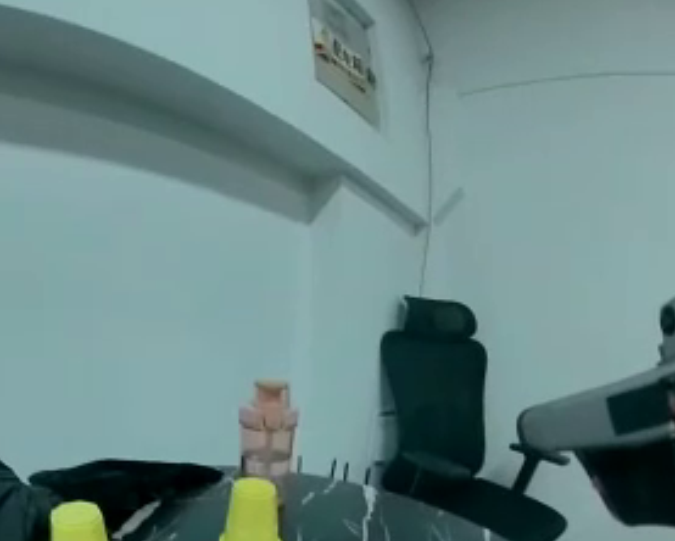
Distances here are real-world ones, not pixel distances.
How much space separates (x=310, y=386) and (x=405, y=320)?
0.50 metres

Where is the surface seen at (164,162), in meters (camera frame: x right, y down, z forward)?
(-0.361, -0.264, 0.796)

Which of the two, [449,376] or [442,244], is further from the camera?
[442,244]

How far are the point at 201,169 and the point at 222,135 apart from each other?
0.12 metres

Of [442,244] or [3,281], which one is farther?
[442,244]

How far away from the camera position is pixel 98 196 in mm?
645

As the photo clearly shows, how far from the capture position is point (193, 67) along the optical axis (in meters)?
0.70

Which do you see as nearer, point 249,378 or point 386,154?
point 249,378

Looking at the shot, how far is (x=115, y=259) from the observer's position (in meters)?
0.66

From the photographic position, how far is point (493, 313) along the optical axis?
5.256 ft

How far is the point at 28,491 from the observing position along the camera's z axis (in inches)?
9.80

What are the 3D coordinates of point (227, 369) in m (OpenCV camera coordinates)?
(-0.267, 0.242, 0.885)

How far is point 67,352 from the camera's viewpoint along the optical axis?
537mm

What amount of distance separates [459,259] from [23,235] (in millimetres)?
1573

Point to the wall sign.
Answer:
(339, 45)

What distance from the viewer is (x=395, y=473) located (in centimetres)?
120.8

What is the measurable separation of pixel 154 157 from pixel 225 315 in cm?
40.9

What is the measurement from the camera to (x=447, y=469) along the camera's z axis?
987 millimetres
